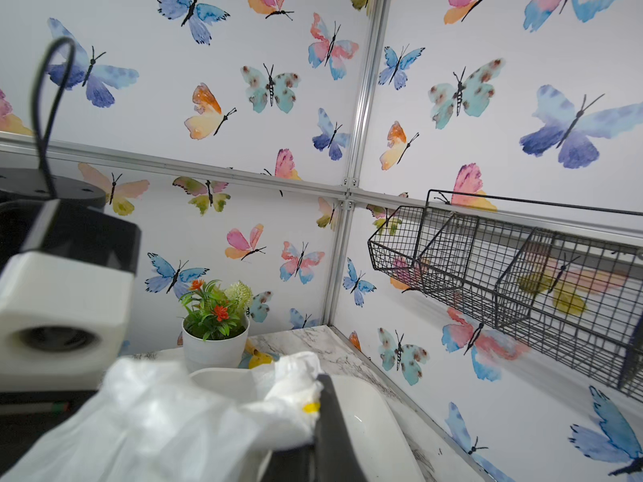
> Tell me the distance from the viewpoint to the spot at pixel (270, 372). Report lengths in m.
0.092
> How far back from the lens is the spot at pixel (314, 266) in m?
0.837
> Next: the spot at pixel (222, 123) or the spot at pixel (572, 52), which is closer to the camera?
spot at pixel (572, 52)
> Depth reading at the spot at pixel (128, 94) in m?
0.514
